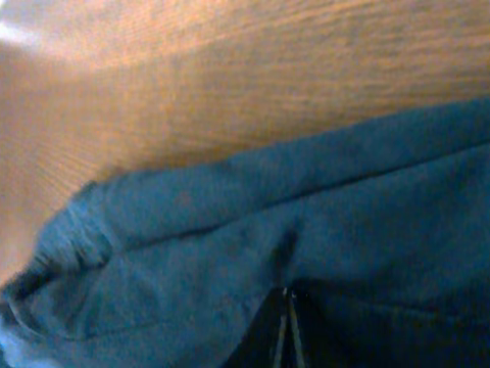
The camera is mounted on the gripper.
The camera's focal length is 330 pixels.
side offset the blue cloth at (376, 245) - 0.022 metres to the right
